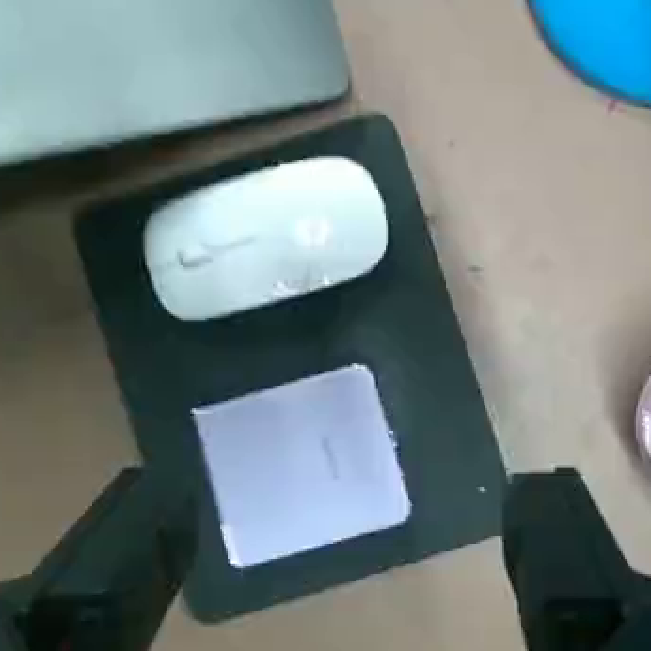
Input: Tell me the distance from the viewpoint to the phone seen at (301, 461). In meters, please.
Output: ~0.342 m
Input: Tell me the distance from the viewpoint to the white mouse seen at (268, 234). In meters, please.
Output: ~0.322 m
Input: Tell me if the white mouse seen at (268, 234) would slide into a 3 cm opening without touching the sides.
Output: no
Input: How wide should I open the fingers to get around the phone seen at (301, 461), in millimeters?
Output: ~89 mm
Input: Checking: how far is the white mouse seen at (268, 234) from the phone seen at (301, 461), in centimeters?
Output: ~10.9 cm
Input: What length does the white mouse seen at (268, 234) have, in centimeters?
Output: ~11.3 cm
